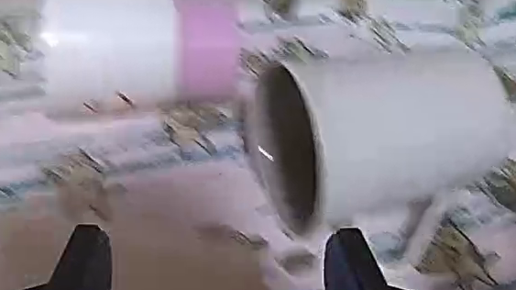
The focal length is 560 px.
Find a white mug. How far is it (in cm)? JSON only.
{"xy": [345, 141], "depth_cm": 22.2}
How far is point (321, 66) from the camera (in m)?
0.240
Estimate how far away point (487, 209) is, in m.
0.280
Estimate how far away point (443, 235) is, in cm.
26.9
